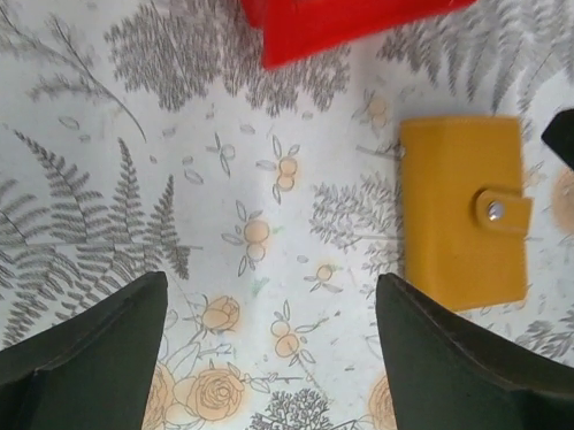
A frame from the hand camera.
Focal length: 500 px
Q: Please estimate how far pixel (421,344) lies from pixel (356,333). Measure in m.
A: Estimated: 0.164 m.
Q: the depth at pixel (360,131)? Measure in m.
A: Close to 0.265 m.
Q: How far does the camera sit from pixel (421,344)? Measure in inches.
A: About 4.2 in from the camera.
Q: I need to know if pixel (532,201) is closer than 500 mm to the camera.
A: Yes.
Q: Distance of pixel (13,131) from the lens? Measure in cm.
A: That's 21.0 cm.
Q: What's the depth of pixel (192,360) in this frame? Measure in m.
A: 0.237 m, roughly.
